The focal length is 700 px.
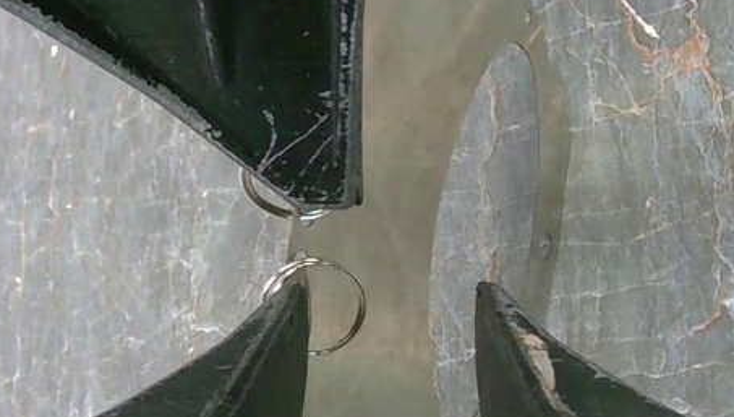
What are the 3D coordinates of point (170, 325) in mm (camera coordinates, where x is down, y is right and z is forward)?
(62, -103, 375)

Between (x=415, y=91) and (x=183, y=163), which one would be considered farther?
(x=183, y=163)

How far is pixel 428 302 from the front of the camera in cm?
27.1

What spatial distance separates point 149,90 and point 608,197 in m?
0.16

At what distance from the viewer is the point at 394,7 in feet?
0.95

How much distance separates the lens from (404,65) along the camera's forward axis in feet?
0.93

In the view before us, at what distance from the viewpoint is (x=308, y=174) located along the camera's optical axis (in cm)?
13.6

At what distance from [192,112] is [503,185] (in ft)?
0.50

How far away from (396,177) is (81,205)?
0.25 metres

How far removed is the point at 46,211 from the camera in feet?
1.54

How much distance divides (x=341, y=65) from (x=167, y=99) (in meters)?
0.03

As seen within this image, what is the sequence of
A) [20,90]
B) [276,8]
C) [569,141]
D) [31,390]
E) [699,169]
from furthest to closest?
[20,90] → [31,390] → [569,141] → [699,169] → [276,8]

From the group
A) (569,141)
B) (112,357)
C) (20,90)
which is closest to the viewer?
(569,141)

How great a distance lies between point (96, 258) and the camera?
0.43 metres

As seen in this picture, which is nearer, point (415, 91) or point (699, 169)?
point (699, 169)

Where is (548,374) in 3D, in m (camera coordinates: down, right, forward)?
(0.023, 0.025, 0.095)

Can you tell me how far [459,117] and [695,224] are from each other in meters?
0.10

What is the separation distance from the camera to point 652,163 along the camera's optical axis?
0.722 feet

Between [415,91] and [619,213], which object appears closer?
[619,213]

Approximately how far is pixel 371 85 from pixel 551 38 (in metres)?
0.08

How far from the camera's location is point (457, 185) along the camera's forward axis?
0.27 metres

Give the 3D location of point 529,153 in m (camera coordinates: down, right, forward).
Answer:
(-0.020, 0.058, 0.249)

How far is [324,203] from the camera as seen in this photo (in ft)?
0.46
